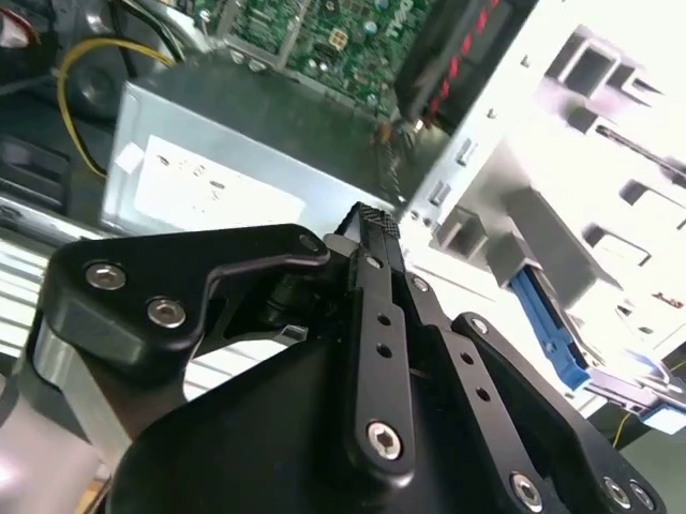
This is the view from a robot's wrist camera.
**How far away from the viewer does the surface at column 636, row 321 sit?**
448 mm

**Which of the surface at column 308, row 412 or the surface at column 636, row 101 is the shorter distance from the camera?**
the surface at column 308, row 412

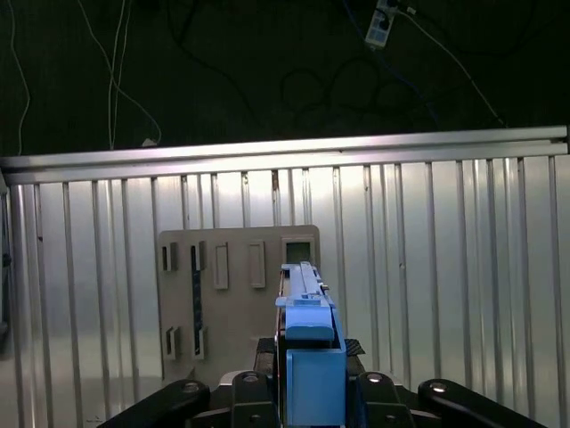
**How far away from the viewer does the surface at column 221, row 408 sit?**
104 mm

